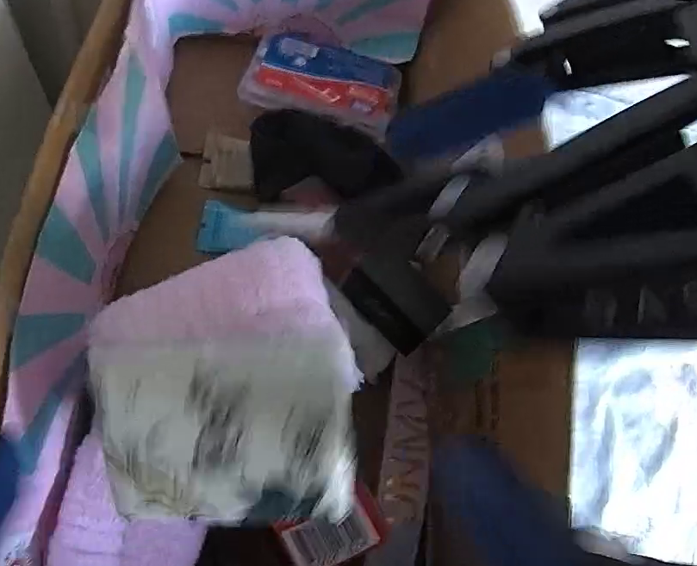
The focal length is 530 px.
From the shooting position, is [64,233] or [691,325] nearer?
[691,325]

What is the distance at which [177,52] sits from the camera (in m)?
0.287

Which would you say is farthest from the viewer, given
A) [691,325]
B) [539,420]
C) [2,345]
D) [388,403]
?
[388,403]

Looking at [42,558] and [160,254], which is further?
[160,254]

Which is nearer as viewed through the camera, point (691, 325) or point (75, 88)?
point (691, 325)

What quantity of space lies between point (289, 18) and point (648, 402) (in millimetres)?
317

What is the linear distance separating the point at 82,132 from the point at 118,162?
37 millimetres

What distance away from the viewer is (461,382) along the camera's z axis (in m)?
0.225

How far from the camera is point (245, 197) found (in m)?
0.267

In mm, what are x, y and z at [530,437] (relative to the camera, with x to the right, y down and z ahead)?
(68, 54, 179)

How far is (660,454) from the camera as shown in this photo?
278 mm

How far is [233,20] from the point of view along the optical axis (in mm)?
285

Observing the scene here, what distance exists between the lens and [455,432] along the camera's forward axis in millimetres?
222

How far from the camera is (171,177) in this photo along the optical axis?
0.261 metres

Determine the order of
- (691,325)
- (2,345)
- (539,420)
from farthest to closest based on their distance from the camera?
(539,420) → (2,345) → (691,325)

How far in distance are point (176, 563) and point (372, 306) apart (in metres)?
0.134

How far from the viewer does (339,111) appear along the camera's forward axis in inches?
11.05

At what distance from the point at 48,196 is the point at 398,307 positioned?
146mm

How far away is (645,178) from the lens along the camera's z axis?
0.084 meters

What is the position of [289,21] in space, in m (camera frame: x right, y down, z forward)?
(-0.029, -0.157, 0.291)

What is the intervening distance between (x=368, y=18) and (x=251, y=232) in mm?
151

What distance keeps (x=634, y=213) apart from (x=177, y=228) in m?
0.216

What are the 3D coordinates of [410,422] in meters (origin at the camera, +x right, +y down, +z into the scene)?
(0.030, 0.064, 0.240)
